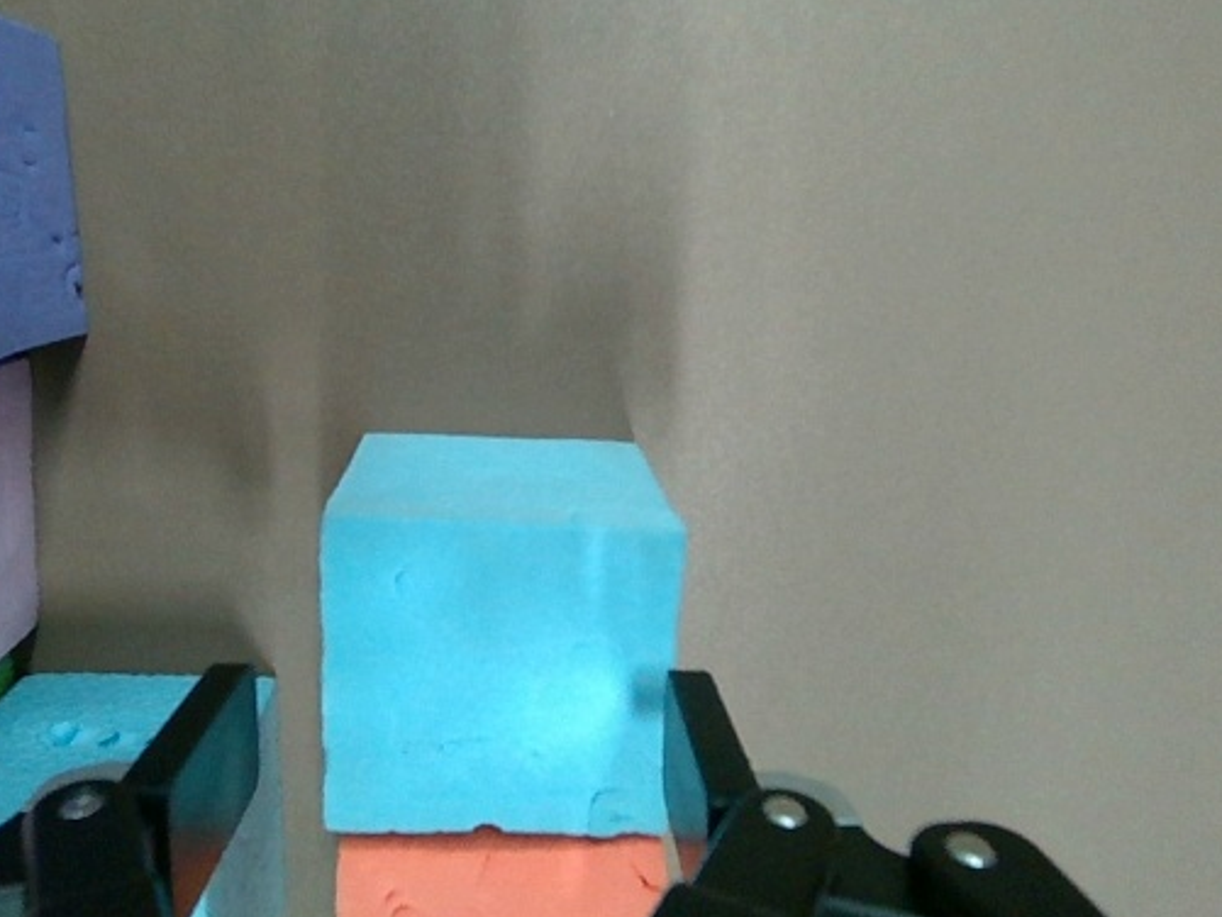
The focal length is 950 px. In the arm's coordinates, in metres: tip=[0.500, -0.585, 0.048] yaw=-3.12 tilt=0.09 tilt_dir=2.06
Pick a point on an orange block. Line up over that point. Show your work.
Orange block: at (489, 893)
Spot straight below the gripper: (460, 738)
Gap right in the image ≈ 0.004 m
Gap up in the image ≈ -0.024 m
Image right, in the arm's axes = (cos(yaw), sin(yaw)) = (cos(-3.12), sin(-3.12)) = (-1.000, -0.022)
Image up, in the arm's axes = (-sin(yaw), cos(yaw)) = (0.022, -1.000)
Move = gap right × image right + gap up × image up = 0.004 × (-1.000, -0.022) + (-0.024) × (0.022, -1.000) = (-0.005, 0.024) m
New position = tip + move = (0.500, -0.585) + (-0.005, 0.024) = (0.495, -0.561) m
Distance to move = √((-0.005)² + 0.024²) = 0.025 m
Lined up before moving (within 0.02 m)? 0.025 ≥ 0.02, so no
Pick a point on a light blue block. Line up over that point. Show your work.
Light blue block: at (503, 576)
Spot straight below the gripper: (460, 738)
Gap right in the image ≈ 0.008 m
Gap up in the image ≈ 0.033 m
Image right, in the arm's axes = (cos(yaw), sin(yaw)) = (cos(-3.12), sin(-3.12)) = (-1.000, -0.022)
Image up, in the arm's axes = (-sin(yaw), cos(yaw)) = (0.022, -1.000)
Move = gap right × image right + gap up × image up = 0.008 × (-1.000, -0.022) + 0.033 × (0.022, -1.000) = (-0.007, -0.033) m
New position = tip + move = (0.500, -0.585) + (-0.007, -0.033) = (0.493, -0.618) m
Distance to move = √((-0.007)² + (-0.033)²) = 0.034 m
Lined up before moving (within 0.02 m)? 0.034 ≥ 0.02, so no
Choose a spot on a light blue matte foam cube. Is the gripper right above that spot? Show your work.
Light blue matte foam cube: at (86, 725)
Spot straight below the gripper: (460, 738)
Gap right in the image ≈ -0.079 m
Gap up in the image ≈ -0.014 m
Image right, in the arm's axes = (cos(yaw), sin(yaw)) = (cos(-3.12), sin(-3.12)) = (-1.000, -0.022)
Image up, in the arm's axes = (-sin(yaw), cos(yaw)) = (0.022, -1.000)
Move = gap right × image right + gap up × image up = -0.079 × (-1.000, -0.022) + (-0.014) × (0.022, -1.000) = (0.079, 0.016) m
New position = tip + move = (0.500, -0.585) + (0.079, 0.016) = (0.579, -0.569) m
Distance to move = √(0.079² + 0.016²) = 0.081 m
Lined up (within 0.02 m)? 0.081 ≥ 0.02, so no
